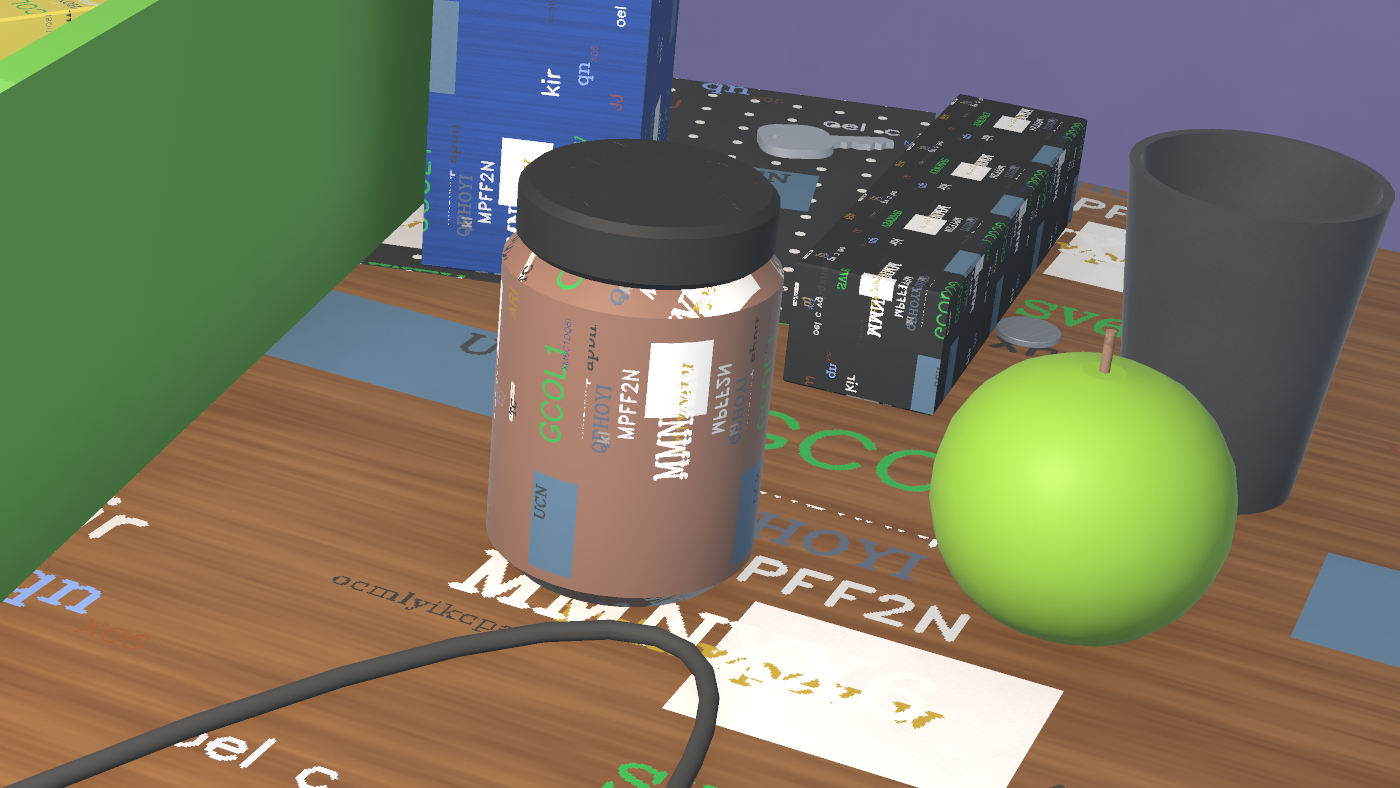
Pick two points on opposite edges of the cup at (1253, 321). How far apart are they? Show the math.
True span: about 5.9 cm
Edges: (1124, 275), (1340, 352)
Apparent span = sqrt((1340 - 1124)^2 + (352 - 275)^2) = 229 px
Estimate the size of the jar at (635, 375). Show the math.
True span: about 11.1 cm
Edges: (621, 606), (650, 140)
Apparent span = sqrt((650 - 621)^2 + (606 - 140)^2) = 467 px
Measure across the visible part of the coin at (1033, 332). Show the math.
True span: about 1.9 cm
Edges: (997, 328), (1060, 335)
Apparent span = sqrt((1060 - 997)^2 + (335 - 328)^2) = 63 px
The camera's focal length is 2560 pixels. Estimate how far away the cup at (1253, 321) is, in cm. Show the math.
Distance from the camera = focal length * true span / apparent span = 2560 * 5.9 / 229 = 66.0 cm
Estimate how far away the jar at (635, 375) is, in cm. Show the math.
Distance from the camera = focal length * true span / apparent span = 2560 * 11.1 / 467 = 60.8 cm
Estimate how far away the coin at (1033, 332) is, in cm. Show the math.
Distance from the camera = focal length * true span / apparent span = 2560 * 1.9 / 63 = 77.2 cm
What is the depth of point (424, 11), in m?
0.794
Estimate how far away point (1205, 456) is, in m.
0.583
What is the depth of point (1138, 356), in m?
0.673
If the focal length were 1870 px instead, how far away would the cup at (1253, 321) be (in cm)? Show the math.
Distance from the camera = focal length * true span / apparent span = 1870 * 5.9 / 229 = 48.2 cm
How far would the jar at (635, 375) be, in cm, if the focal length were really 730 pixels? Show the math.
Distance from the camera = focal length * true span / apparent span = 730 * 11.1 / 467 = 17.4 cm
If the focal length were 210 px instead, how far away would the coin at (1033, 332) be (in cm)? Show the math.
Distance from the camera = focal length * true span / apparent span = 210 * 1.9 / 63 = 6.3 cm
